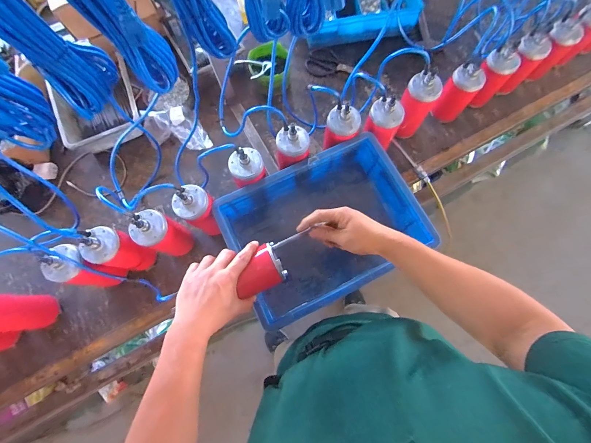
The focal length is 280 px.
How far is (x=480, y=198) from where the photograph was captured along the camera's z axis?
4.956 ft

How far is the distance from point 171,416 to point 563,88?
1.29 metres

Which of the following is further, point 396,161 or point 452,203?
point 452,203

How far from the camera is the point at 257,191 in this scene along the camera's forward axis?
0.63 meters

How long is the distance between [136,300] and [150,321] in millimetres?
65

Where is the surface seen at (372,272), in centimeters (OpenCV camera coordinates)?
(15.1, 9.9, 54.3)

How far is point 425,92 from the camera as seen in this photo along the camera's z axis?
0.63 metres

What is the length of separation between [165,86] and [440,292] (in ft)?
1.78

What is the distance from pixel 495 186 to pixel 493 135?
822mm

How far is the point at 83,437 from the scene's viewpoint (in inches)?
49.81

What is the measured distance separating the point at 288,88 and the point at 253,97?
113mm

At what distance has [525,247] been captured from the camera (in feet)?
5.35

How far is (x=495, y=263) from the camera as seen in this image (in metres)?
1.69

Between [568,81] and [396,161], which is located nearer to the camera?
[396,161]

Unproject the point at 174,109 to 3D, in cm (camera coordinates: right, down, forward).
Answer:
(-33.1, -30.6, 75.8)

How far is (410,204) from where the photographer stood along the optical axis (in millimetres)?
593

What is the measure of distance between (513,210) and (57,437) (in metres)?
2.46

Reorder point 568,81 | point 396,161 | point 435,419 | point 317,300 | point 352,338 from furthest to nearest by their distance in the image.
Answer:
point 568,81 > point 396,161 > point 317,300 > point 352,338 > point 435,419

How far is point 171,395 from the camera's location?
34.8cm

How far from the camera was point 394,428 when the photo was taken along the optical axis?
0.23m

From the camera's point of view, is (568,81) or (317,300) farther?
(568,81)

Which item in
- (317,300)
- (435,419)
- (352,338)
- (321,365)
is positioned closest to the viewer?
(435,419)

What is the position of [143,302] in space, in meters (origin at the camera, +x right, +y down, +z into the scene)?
(-0.381, 0.202, 0.692)
